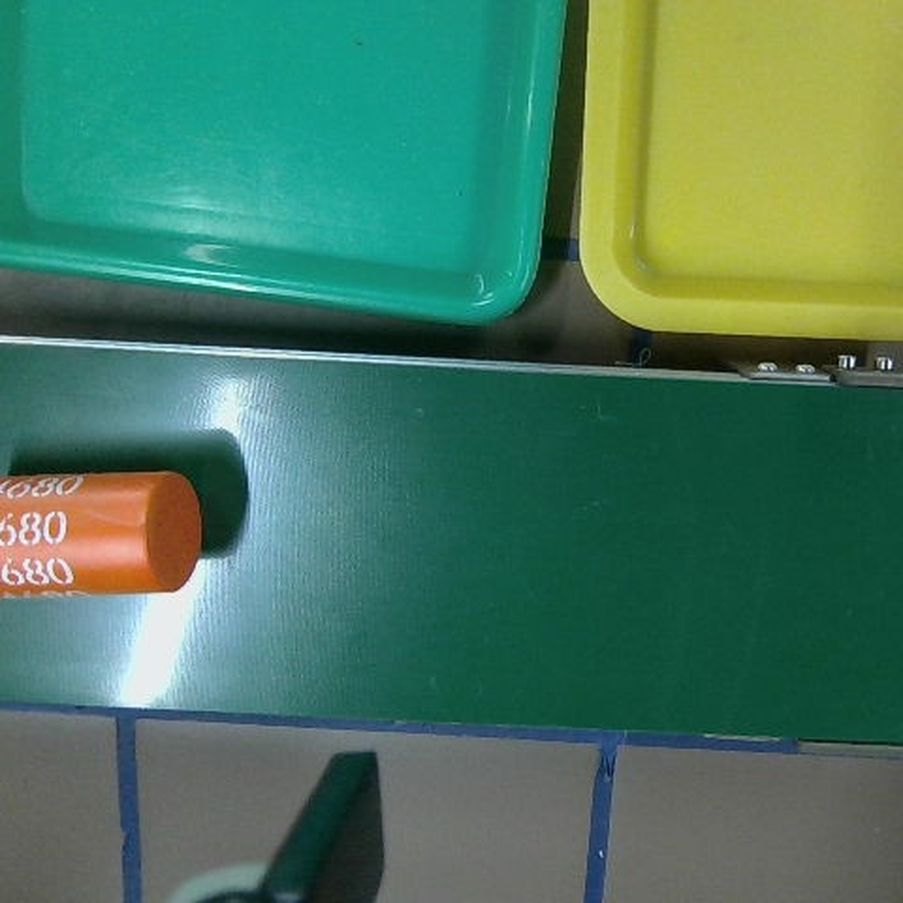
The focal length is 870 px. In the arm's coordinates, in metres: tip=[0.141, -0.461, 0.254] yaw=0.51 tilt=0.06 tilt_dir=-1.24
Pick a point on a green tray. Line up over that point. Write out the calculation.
Green tray: at (339, 151)
Where the gripper would land: (612, 527)
Offset right in the image ~ -0.116 m
Offset up in the image ~ 0.157 m
Image right, in the arm's axes = (cos(yaw), sin(yaw)) = (cos(0.51), sin(0.51)) = (0.873, 0.488)
Image up, in the arm's axes = (-sin(yaw), cos(yaw)) = (-0.488, 0.873)
Move = offset right * image right + offset up * image up = -0.116 * (0.873, 0.488) + 0.157 * (-0.488, 0.873) = (-0.178, 0.080) m
New position = tip + move = (0.141, -0.461) + (-0.178, 0.080) = (-0.037, -0.381) m
Length of the move = sqrt((-0.178)**2 + 0.080**2) = 0.195 m
Lined up to begin with (within 0.02 m)? 0.195 >= 0.02, so no
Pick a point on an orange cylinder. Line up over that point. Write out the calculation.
Orange cylinder: at (51, 535)
Where the gripper would land: (612, 527)
Offset right in the image ~ -0.204 m
Offset up in the image ~ 0.008 m
Image right, in the arm's axes = (cos(yaw), sin(yaw)) = (cos(0.51), sin(0.51)) = (0.873, 0.488)
Image up, in the arm's axes = (-sin(yaw), cos(yaw)) = (-0.488, 0.873)
Move = offset right * image right + offset up * image up = -0.204 * (0.873, 0.488) + 0.008 * (-0.488, 0.873) = (-0.182, -0.093) m
New position = tip + move = (0.141, -0.461) + (-0.182, -0.093) = (-0.041, -0.554) m
Length of the move = sqrt((-0.182)**2 + (-0.093)**2) = 0.204 m
Lined up to begin with (within 0.02 m)? 0.204 >= 0.02, so no
